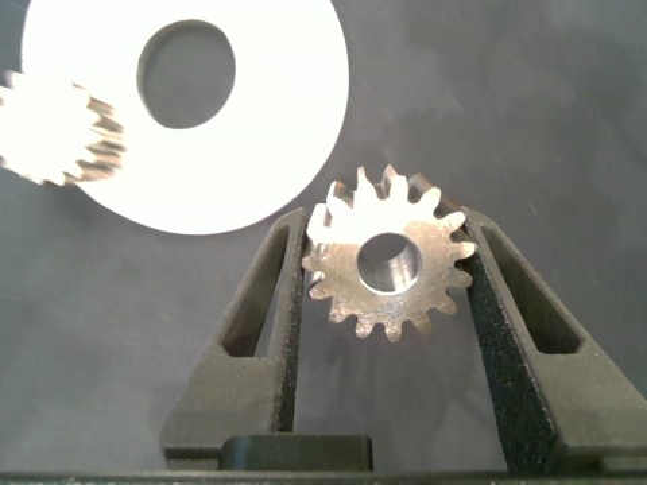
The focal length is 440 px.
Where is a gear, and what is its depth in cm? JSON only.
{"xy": [383, 288], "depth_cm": 10.9}
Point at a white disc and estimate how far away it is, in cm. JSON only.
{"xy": [213, 174], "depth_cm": 19.1}
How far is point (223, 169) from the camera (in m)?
0.19
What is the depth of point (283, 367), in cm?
7.3
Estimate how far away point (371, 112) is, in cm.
19.4
